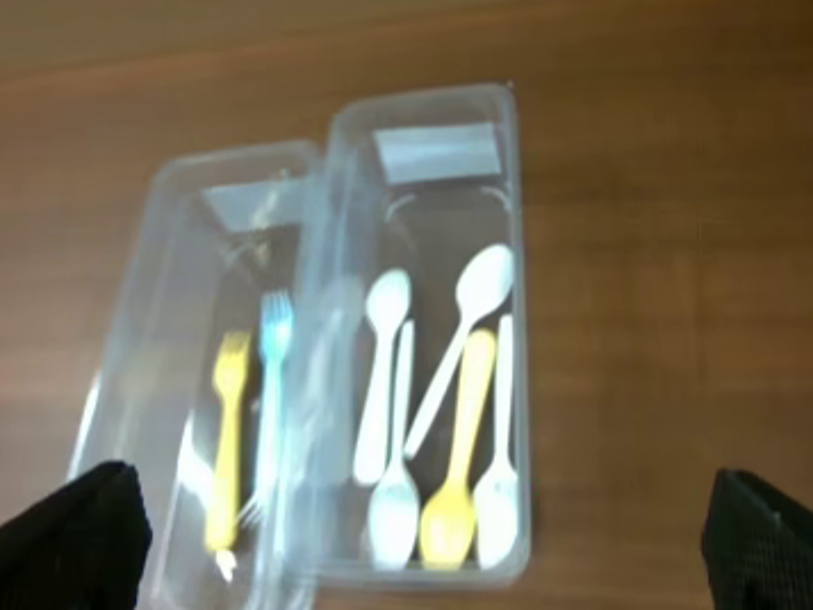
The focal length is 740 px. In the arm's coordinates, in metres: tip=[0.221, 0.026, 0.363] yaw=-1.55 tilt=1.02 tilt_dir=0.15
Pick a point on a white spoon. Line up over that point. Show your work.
White spoon: pixel (483, 287)
Going straight down, the gripper lands: below the picture
Offset right in the picture ~ -0.038 m
Offset up in the picture ~ 0.235 m
Picture right, in the arm's axes = (cos(yaw), sin(yaw)) = (cos(-1.55), sin(-1.55)) = (0.021, -1.000)
Picture up, in the arm's axes = (-sin(yaw), cos(yaw)) = (1.000, 0.021)
Move = offset right * picture right + offset up * picture up = -0.038 * (0.021, -1.000) + 0.235 * (1.000, 0.021) = (0.234, 0.043) m
Goal = tip + move = (0.221, 0.026) + (0.234, 0.043) = (0.455, 0.069) m
Distance to move = sqrt(0.234**2 + 0.043**2) = 0.238 m
Already lined up (within 0.02 m)? 0.238 >= 0.02, so no
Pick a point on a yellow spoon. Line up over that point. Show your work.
Yellow spoon: pixel (447, 517)
Going straight down, the gripper lands: below the picture
Offset right in the picture ~ -0.065 m
Offset up in the picture ~ 0.076 m
Picture right, in the arm's axes = (cos(yaw), sin(yaw)) = (cos(-1.55), sin(-1.55)) = (0.021, -1.000)
Picture up, in the arm's axes = (-sin(yaw), cos(yaw)) = (1.000, 0.021)
Move = offset right * picture right + offset up * picture up = -0.065 * (0.021, -1.000) + 0.076 * (1.000, 0.021) = (0.075, 0.067) m
Goal = tip + move = (0.221, 0.026) + (0.075, 0.067) = (0.296, 0.093) m
Distance to move = sqrt(0.075**2 + 0.067**2) = 0.101 m
Already lined up (within 0.02 m)? 0.101 >= 0.02, so no
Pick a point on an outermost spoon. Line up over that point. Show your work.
Outermost spoon: pixel (397, 497)
Going straight down, the gripper lands: below the picture
Offset right in the picture ~ -0.098 m
Offset up in the picture ~ 0.091 m
Picture right, in the arm's axes = (cos(yaw), sin(yaw)) = (cos(-1.55), sin(-1.55)) = (0.021, -1.000)
Picture up, in the arm's axes = (-sin(yaw), cos(yaw)) = (1.000, 0.021)
Move = offset right * picture right + offset up * picture up = -0.098 * (0.021, -1.000) + 0.091 * (1.000, 0.021) = (0.089, 0.100) m
Goal = tip + move = (0.221, 0.026) + (0.089, 0.100) = (0.310, 0.126) m
Distance to move = sqrt(0.089**2 + 0.100**2) = 0.134 m
Already lined up (within 0.02 m)? 0.134 >= 0.02, so no
